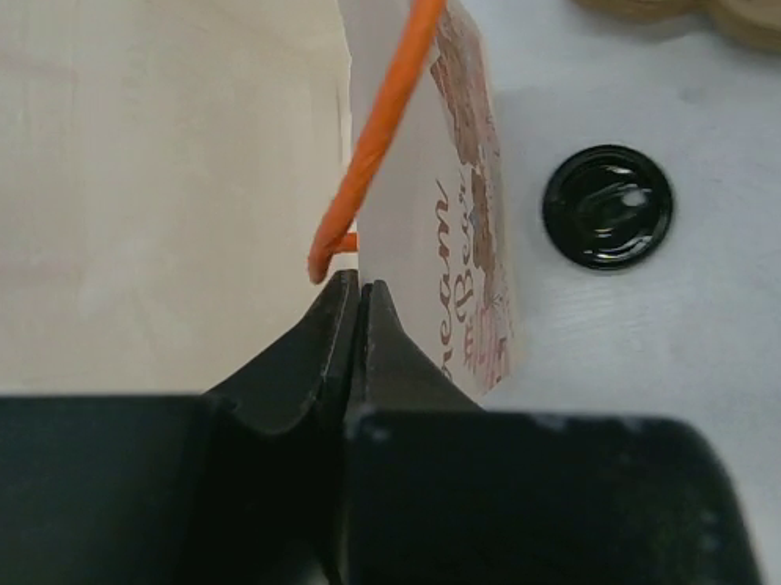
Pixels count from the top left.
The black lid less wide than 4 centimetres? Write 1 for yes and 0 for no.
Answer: 0
